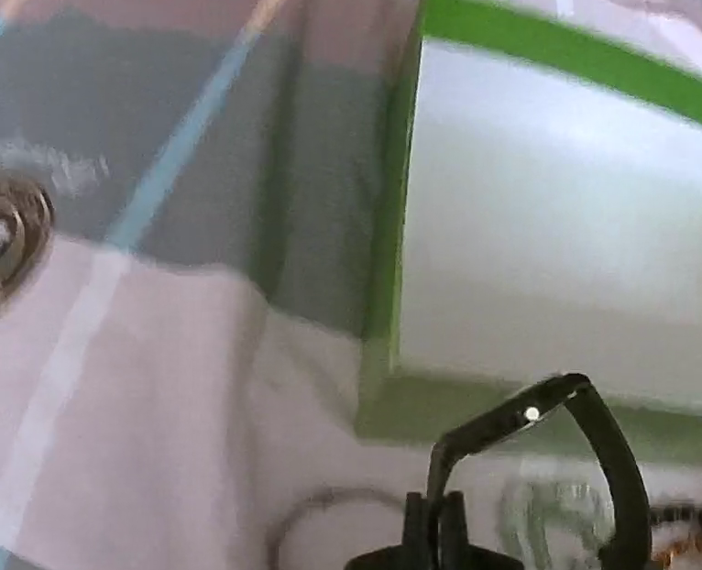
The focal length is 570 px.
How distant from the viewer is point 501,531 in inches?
7.34

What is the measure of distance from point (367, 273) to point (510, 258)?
0.07m

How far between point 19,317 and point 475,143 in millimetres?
230

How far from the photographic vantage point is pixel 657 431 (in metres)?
0.17

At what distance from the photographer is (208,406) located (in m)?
0.20

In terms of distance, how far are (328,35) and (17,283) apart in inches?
8.48

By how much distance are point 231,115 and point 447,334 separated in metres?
0.15

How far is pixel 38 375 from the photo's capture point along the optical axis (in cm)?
19.3

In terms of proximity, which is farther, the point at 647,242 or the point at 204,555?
the point at 647,242

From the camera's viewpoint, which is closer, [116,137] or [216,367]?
[216,367]

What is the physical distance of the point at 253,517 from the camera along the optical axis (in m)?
0.18

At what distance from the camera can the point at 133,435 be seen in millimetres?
187

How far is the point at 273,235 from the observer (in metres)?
0.24

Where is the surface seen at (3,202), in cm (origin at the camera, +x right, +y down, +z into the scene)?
(-16.6, -4.4, 23.0)

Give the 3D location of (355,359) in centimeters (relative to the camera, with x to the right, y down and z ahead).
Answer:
(0.1, 2.8, 21.4)

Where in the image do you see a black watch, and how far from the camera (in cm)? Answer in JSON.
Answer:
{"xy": [619, 478], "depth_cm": 11.2}

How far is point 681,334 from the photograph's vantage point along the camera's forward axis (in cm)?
24.3

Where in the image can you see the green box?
(614, 414)

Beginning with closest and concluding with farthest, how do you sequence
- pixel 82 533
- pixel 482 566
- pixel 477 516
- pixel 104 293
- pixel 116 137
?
pixel 482 566 < pixel 82 533 < pixel 477 516 < pixel 104 293 < pixel 116 137
